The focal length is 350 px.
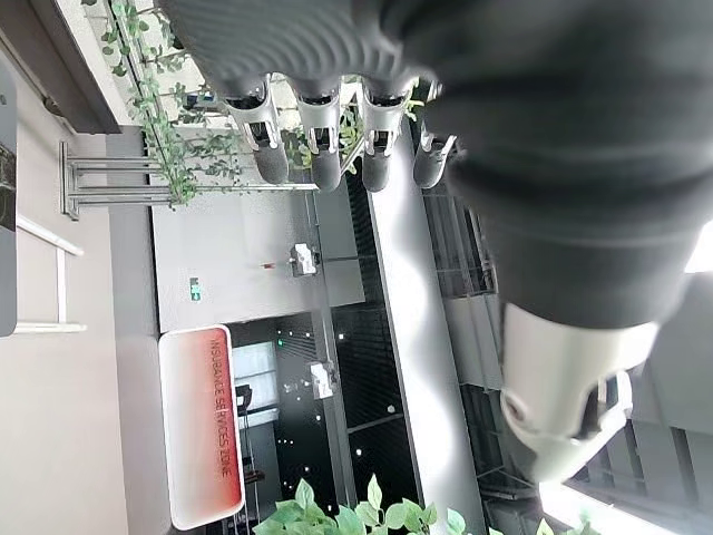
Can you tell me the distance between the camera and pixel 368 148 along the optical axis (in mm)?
164

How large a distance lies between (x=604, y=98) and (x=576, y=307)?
3.5cm

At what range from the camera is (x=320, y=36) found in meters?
0.068

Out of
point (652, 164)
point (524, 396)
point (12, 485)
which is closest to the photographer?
point (652, 164)

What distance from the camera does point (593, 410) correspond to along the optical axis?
0.078 m

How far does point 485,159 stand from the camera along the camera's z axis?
0.063 meters

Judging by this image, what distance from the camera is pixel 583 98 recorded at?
0.049 meters

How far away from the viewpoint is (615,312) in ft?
0.211

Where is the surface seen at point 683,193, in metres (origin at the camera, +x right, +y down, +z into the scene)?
(0.048, -0.014, 0.052)

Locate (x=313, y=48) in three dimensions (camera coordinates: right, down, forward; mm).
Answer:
(-10, -48, 71)

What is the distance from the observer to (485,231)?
74mm

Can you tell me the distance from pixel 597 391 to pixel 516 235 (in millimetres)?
40

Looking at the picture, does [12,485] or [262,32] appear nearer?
[262,32]

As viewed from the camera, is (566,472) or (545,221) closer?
(545,221)

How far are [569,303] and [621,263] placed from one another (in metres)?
0.011

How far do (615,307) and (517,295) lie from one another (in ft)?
0.056

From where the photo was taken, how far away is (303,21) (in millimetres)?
66

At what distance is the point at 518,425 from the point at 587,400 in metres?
0.020

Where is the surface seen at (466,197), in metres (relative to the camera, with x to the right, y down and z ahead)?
(0.021, -0.019, 0.072)

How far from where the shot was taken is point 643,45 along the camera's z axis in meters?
0.044

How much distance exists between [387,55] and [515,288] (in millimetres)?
55

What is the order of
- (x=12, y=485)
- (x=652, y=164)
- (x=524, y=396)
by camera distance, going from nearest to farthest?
(x=652, y=164)
(x=524, y=396)
(x=12, y=485)

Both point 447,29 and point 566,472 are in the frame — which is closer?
point 447,29
